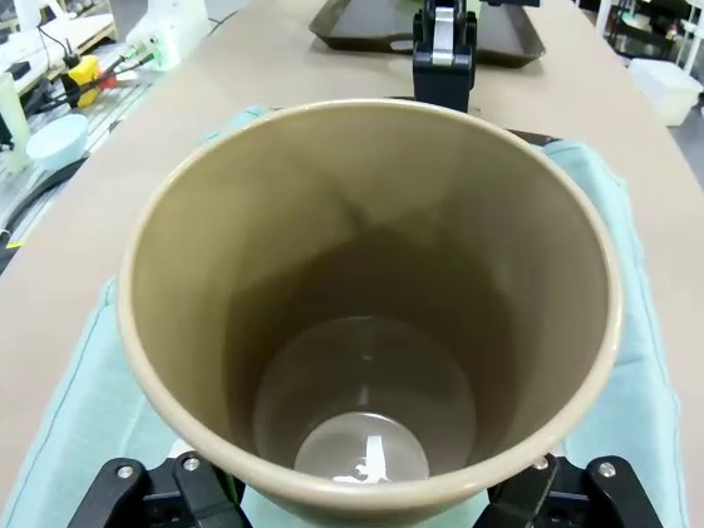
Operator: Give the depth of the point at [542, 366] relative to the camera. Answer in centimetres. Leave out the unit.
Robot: 9.4
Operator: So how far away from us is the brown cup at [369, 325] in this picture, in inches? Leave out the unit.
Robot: 6.3
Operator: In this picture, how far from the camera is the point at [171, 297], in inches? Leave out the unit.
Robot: 3.6
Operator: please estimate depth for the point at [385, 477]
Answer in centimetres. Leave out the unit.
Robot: 15.6
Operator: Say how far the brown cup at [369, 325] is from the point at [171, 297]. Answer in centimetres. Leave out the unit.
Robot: 8.4
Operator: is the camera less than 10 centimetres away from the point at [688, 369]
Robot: No.
